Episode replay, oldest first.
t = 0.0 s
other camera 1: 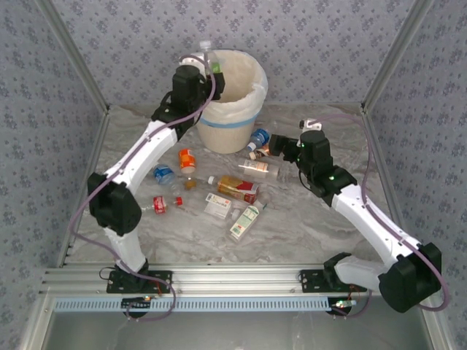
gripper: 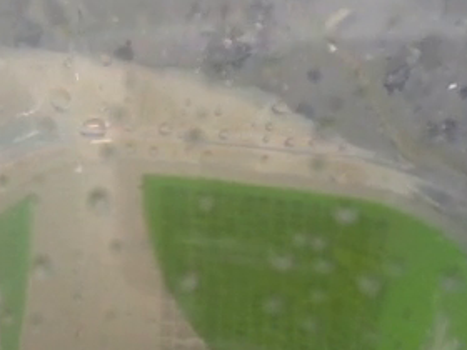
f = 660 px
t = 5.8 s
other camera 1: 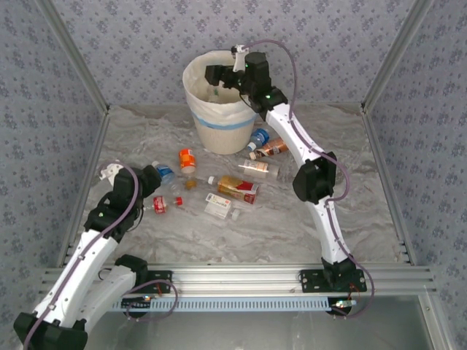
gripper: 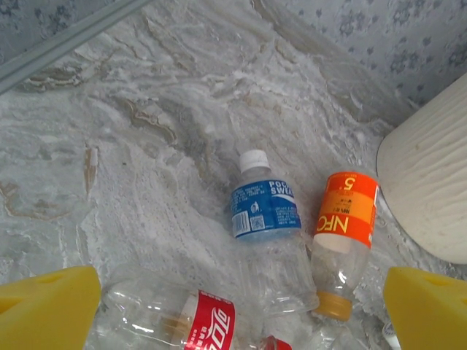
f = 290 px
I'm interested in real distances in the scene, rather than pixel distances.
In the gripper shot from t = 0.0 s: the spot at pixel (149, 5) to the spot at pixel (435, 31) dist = 15 cm
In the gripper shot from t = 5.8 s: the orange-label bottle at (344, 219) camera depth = 29 cm
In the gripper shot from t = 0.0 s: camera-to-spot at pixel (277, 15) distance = 32 cm
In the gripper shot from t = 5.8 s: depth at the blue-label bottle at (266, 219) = 26 cm
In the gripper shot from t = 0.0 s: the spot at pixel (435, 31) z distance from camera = 35 cm
